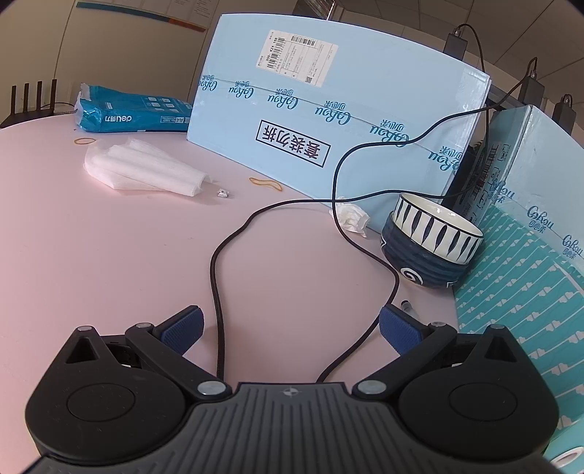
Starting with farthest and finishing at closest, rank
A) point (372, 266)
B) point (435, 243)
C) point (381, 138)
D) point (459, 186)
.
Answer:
point (459, 186) → point (381, 138) → point (372, 266) → point (435, 243)

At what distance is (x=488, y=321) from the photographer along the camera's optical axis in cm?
17.5

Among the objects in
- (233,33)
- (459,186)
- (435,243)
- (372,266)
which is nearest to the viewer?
(435,243)

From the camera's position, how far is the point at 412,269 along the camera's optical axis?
25.1 centimetres

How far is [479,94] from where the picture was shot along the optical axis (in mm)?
233

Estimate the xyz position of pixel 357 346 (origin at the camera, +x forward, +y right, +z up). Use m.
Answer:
(0.170, 0.044, -0.068)

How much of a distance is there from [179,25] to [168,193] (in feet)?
6.441

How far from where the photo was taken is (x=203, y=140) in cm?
46.0

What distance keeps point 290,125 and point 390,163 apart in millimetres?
155

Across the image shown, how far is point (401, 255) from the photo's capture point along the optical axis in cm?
25.7

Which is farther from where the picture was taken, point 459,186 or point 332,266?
point 459,186

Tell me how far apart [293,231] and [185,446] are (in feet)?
0.838

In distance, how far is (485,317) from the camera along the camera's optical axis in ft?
0.601

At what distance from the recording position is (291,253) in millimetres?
248

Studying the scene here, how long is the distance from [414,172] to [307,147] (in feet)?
0.504

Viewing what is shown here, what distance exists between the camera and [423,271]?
24.6 cm

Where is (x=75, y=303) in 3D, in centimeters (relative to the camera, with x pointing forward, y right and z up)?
(12.2, -12.9, -3.5)

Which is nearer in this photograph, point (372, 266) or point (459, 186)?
point (372, 266)

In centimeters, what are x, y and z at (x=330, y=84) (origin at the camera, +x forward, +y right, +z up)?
(32.6, 5.3, 22.0)

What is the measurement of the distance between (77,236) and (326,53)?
368 mm

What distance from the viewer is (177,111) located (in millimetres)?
525

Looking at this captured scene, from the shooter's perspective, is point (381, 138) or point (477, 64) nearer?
point (381, 138)

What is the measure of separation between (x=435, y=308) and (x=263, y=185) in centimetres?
27.2
